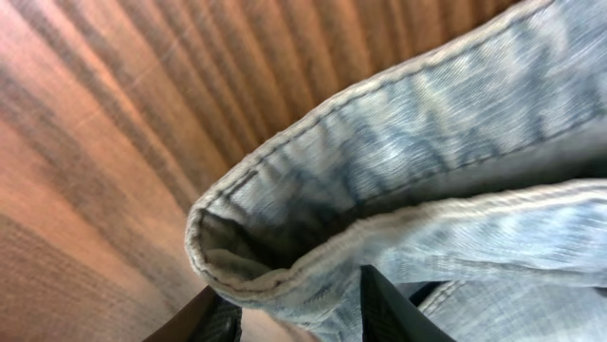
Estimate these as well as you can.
For pointing at the denim seen at (x=431, y=180), the required shift in the wrist image is up.
Moving straight along its axis, the tool tip reaches the level of the denim seen at (x=431, y=180) after 1.7 centimeters.
